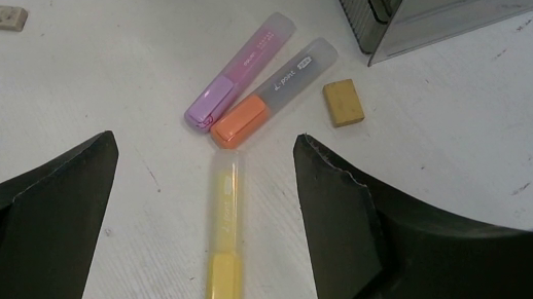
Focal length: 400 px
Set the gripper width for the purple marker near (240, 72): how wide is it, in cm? About 2.3 cm, judging by the image.
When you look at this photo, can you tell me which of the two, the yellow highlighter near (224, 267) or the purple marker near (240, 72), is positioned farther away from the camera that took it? Farther: the purple marker
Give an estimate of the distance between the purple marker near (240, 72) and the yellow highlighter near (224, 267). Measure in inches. That's roughly 5.6 in.
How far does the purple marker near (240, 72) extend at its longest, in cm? Best guess, 12.2 cm.
